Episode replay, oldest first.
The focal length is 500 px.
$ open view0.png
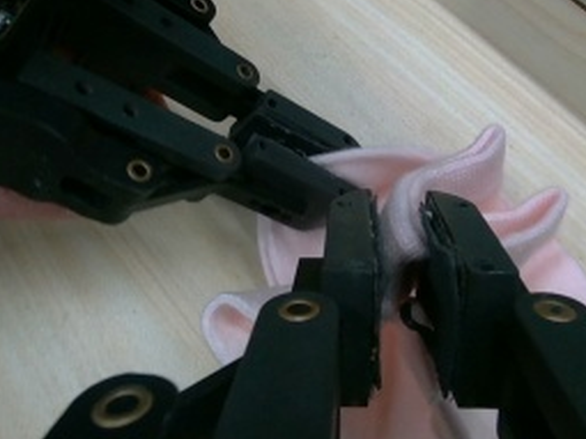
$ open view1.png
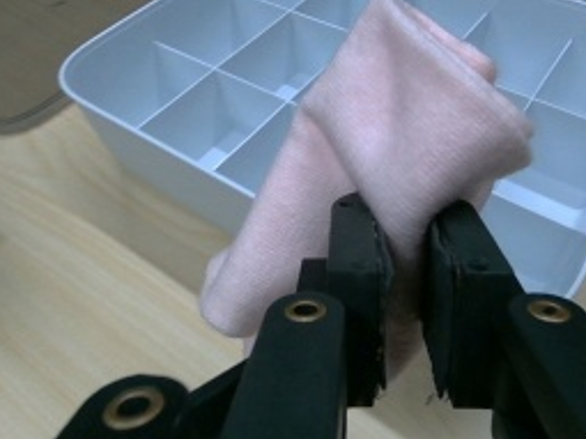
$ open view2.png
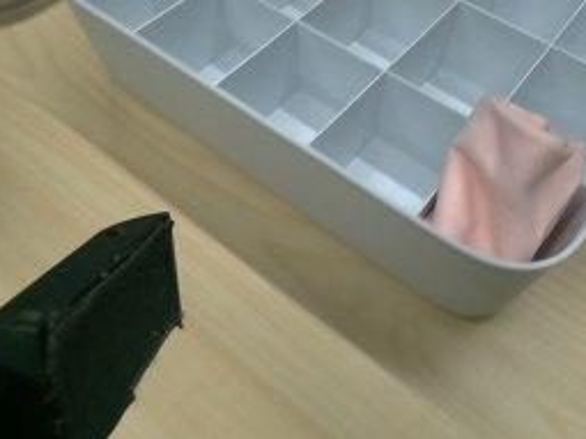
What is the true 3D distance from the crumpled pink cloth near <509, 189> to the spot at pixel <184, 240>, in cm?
17.0
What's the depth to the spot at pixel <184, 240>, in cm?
28.0
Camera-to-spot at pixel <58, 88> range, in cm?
34.0
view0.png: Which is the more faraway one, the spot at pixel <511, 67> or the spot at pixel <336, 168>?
spot at pixel <511, 67>
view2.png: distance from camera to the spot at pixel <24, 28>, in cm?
37.0
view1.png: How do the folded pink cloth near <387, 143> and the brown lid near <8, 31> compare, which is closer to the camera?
folded pink cloth
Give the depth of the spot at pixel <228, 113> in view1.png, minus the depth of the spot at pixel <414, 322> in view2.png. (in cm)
10.6
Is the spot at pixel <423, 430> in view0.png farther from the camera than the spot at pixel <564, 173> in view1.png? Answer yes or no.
No
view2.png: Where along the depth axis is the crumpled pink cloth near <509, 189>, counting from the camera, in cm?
20.0
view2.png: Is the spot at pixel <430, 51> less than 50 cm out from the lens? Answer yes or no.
Yes
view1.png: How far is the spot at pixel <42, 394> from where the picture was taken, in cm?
27.7
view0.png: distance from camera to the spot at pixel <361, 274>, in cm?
7.4
